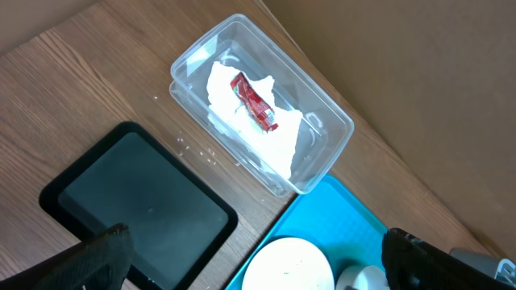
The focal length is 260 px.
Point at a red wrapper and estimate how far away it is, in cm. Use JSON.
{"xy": [260, 109], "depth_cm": 53.0}
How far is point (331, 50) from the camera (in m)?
0.579
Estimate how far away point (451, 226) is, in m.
0.675
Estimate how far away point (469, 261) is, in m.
0.605
